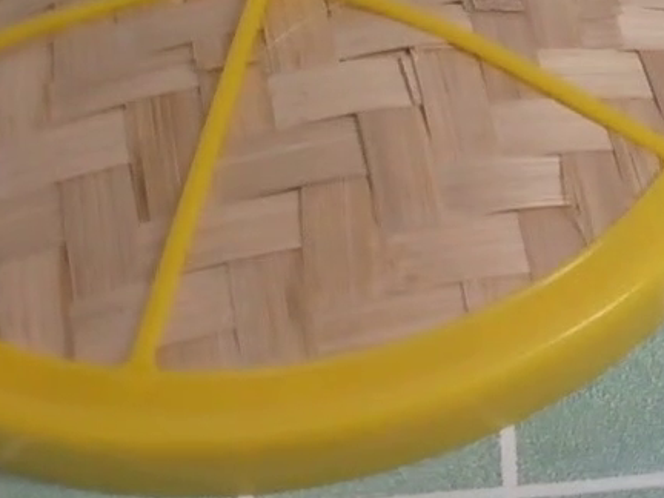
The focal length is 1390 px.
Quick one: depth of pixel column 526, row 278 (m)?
Roughly 0.254 m.
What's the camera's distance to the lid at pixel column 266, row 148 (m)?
Its depth is about 0.280 m.
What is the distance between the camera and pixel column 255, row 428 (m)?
Estimated at 0.245 m.
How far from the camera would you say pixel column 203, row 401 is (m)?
The depth is 0.249 m.
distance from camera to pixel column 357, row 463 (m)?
It's 0.252 m away.
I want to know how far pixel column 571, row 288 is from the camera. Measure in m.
0.252 m from the camera.
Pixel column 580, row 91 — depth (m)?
Maybe 0.281 m.
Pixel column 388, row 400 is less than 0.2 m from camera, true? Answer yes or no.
No
